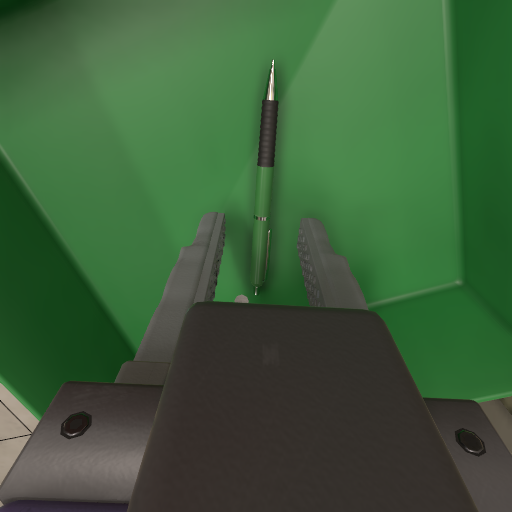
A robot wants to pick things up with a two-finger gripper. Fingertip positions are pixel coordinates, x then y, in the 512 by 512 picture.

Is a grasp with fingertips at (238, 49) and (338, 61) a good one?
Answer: No

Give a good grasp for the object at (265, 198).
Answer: [[236, 194], [289, 196]]

